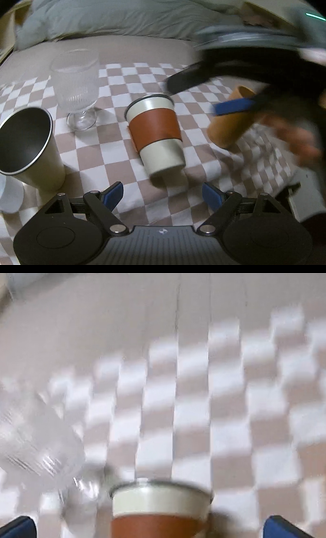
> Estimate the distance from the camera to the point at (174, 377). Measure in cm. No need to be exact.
42
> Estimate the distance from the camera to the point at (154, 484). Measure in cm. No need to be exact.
24
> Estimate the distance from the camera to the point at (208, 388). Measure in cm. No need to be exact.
39
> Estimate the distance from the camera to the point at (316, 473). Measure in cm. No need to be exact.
28
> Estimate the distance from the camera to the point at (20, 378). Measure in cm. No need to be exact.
70
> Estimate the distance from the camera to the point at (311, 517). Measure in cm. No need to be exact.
26
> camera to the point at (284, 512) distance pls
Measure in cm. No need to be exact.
27
